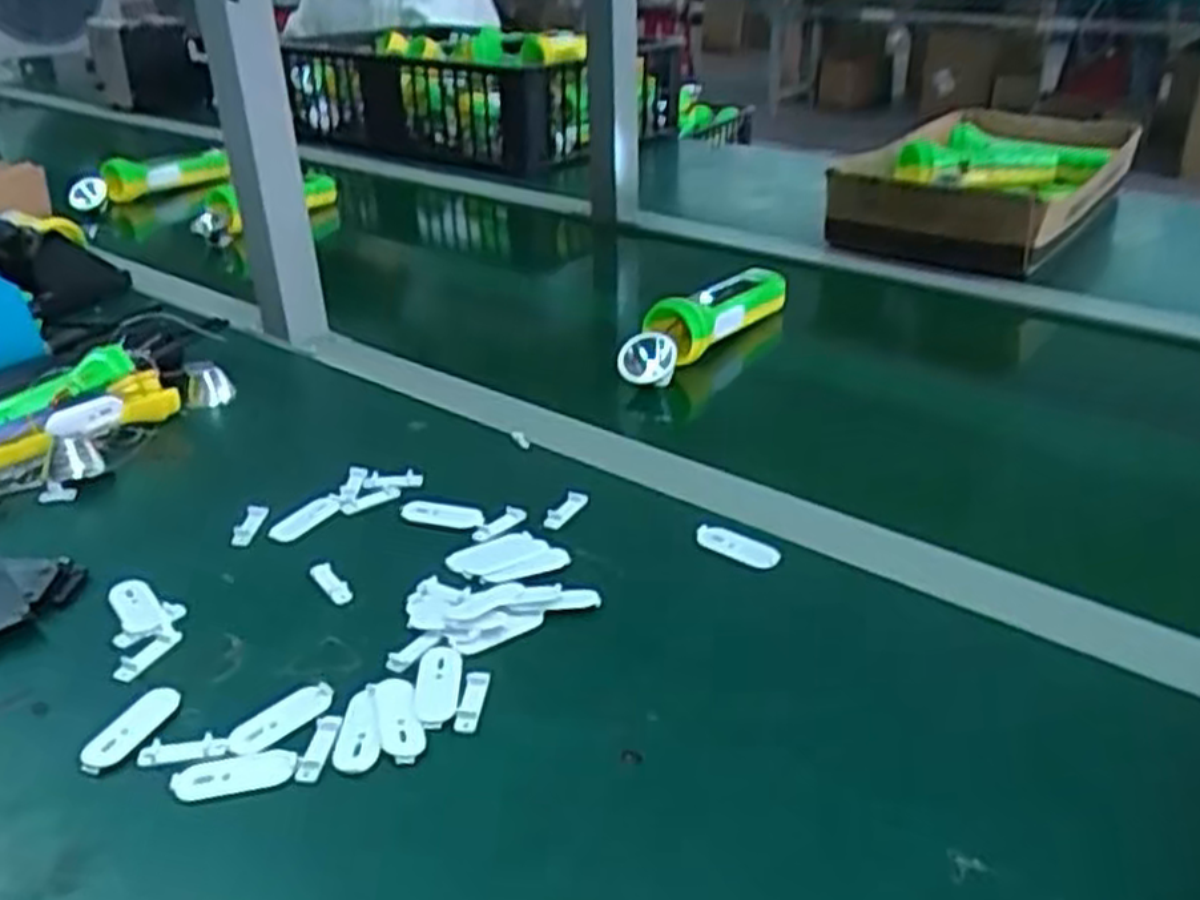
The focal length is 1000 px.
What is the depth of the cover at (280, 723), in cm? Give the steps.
Endpoints: (228, 752), (331, 688)
Real size ~ 5.5 cm
Size in pixels = sqrt((331 - 228)**2 + (752 - 688)**2) = 121 px
Depth = focal length * real size / size in pixels = 1000 * 5.5 / 121 = 45.5 cm
